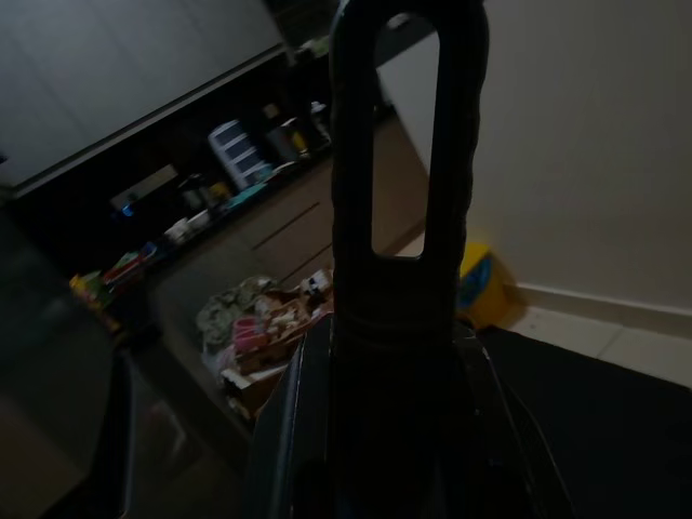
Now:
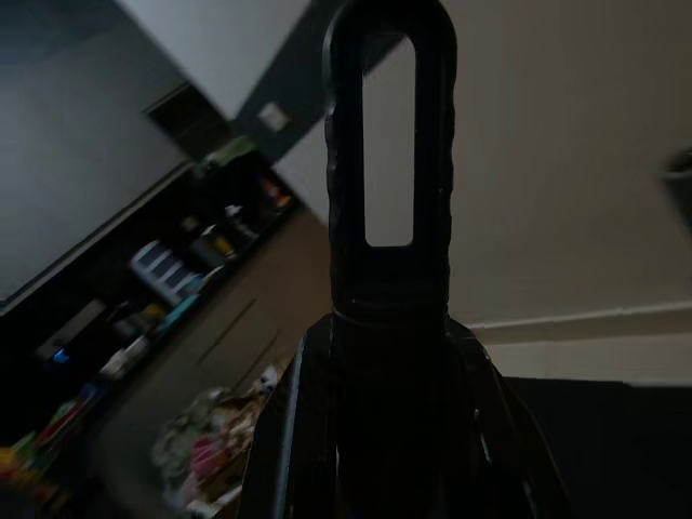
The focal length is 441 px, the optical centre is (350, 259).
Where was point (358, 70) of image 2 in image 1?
on the gripper
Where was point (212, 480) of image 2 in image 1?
[248, 357]
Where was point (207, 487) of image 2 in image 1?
[242, 361]
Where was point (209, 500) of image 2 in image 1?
[242, 372]
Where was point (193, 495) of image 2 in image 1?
[228, 364]
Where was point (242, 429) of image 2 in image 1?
[284, 321]
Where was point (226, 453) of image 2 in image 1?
[266, 337]
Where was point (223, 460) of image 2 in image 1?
[262, 343]
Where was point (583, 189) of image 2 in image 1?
out of view
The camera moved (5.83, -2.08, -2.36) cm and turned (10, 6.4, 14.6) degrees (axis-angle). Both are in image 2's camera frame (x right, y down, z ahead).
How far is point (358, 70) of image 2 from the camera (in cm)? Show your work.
Match in image 1: it moves with the camera, so can't triangulate
Estimated depth: about 6.6 cm
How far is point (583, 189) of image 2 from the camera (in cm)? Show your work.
Match in image 1: out of view, so can't triangulate
Estimated depth: about 85.4 cm
